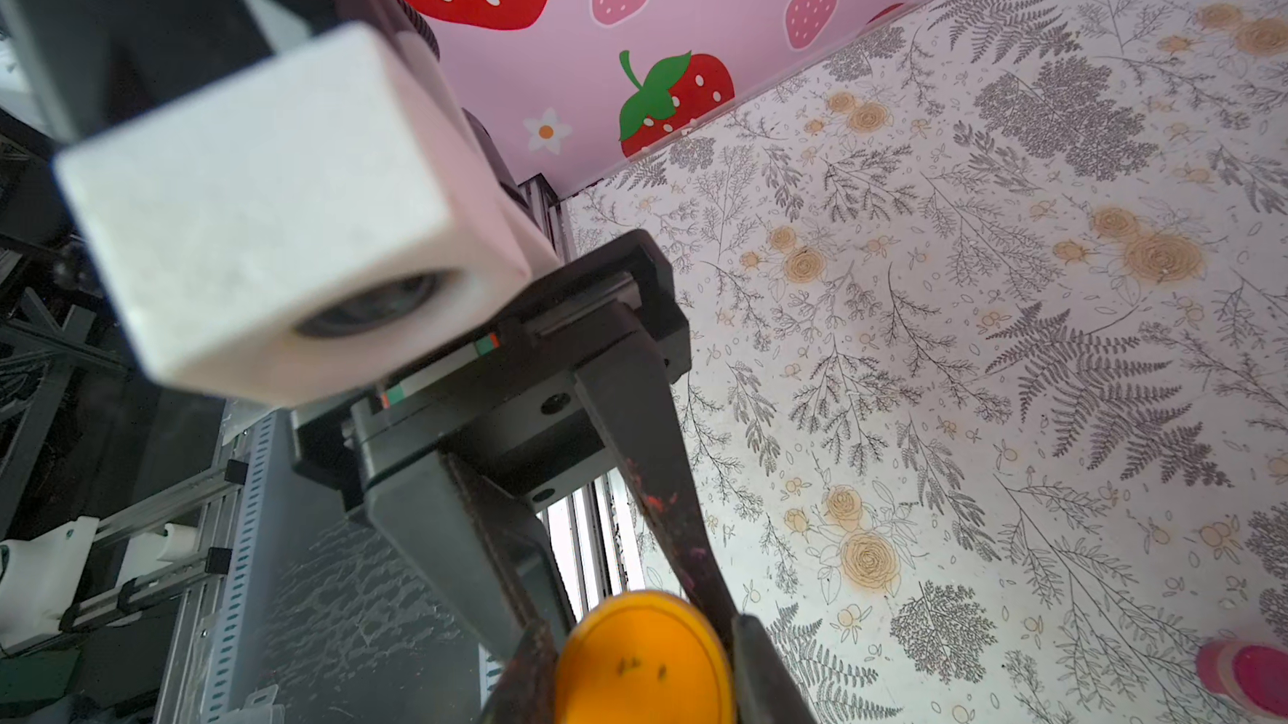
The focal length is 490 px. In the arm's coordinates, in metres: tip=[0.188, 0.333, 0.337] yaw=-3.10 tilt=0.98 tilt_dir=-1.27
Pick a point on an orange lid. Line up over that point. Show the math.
Orange lid: pixel (646, 705)
Going straight down, the gripper lands at: (643, 650)
Offset right in the image ≈ 0.005 m
Offset up in the image ≈ -0.007 m
Image right, in the arm's axes = (cos(yaw), sin(yaw)) = (cos(-3.10), sin(-3.10)) = (-0.999, -0.042)
Image up, in the arm's axes = (-sin(yaw), cos(yaw)) = (0.042, -0.999)
Move = offset right * image right + offset up * image up = 0.005 * (-0.999, -0.042) + (-0.007) * (0.042, -0.999) = (-0.005, 0.007) m
New position = tip + move = (0.188, 0.333) + (-0.005, 0.007) = (0.183, 0.340) m
Length of the move = sqrt((-0.005)^2 + 0.007^2) = 0.009 m
Lined up already (within 0.02 m)? 0.009 < 0.02, so yes
